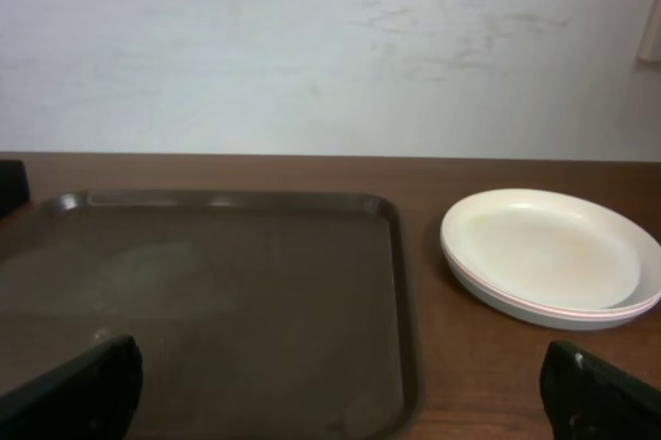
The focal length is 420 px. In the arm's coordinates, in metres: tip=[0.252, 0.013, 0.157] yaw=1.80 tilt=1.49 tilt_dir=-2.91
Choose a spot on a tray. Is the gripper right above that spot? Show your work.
Tray: at (343, 396)
Going straight down, the gripper lands: below the image
Offset right in the image ~ -0.002 m
Offset up in the image ~ 0.112 m
Image right, in the arm's axes = (cos(yaw), sin(yaw)) = (cos(1.80), sin(1.80)) = (-0.227, 0.974)
Image up, in the arm's axes = (-sin(yaw), cos(yaw)) = (-0.974, -0.227)
Move = offset right * image right + offset up * image up = -0.002 * (-0.227, 0.974) + 0.112 * (-0.974, -0.227) = (-0.109, -0.027) m
Goal = tip + move = (0.252, 0.013) + (-0.109, -0.027) = (0.143, -0.014) m
Distance to move = sqrt((-0.109)**2 + (-0.027)**2) = 0.112 m
Lined up (within 0.02 m)? 0.112 >= 0.02, so no
